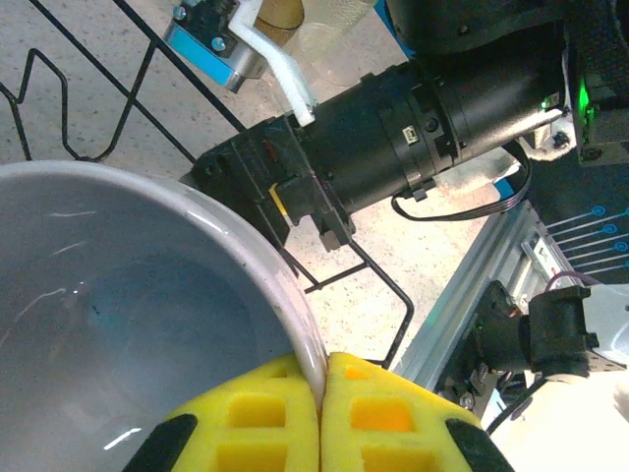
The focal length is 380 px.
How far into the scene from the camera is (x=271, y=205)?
147 mm

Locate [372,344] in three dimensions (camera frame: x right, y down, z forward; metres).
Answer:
(0.060, 0.112, 0.393)

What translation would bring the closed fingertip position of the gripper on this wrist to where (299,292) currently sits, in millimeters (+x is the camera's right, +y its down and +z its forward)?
(-5, -22, -7)

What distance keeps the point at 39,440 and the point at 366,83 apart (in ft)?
0.593

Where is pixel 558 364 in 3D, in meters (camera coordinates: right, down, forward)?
(0.239, 0.126, 0.370)

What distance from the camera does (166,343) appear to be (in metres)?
0.139

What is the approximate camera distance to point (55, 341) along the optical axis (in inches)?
5.04

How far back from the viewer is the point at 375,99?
0.543ft

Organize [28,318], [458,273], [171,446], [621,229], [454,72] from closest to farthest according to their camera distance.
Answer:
[171,446], [28,318], [454,72], [458,273], [621,229]

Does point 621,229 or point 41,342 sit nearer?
point 41,342

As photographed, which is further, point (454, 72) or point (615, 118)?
point (454, 72)

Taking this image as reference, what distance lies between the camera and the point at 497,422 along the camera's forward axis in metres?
0.416

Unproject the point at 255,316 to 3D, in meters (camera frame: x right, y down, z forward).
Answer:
(-0.020, 0.027, 0.129)

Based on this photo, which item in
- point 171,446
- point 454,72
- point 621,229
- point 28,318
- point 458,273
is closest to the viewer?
point 171,446

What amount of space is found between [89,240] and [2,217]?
26 mm

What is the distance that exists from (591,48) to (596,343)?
1.021ft

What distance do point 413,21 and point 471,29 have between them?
20 millimetres

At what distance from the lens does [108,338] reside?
137 mm

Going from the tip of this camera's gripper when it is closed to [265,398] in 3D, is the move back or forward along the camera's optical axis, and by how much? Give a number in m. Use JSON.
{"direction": "back", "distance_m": 0.023}

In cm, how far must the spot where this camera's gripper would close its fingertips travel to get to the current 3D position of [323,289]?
28.8

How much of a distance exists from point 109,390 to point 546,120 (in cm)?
20.4

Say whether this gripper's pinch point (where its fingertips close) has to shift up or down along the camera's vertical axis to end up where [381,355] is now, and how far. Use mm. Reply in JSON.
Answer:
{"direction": "down", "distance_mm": 90}

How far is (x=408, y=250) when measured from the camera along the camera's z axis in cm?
46.5

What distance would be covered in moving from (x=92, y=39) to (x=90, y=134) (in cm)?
9.2

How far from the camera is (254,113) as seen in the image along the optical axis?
39.8cm

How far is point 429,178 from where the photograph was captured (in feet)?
0.595
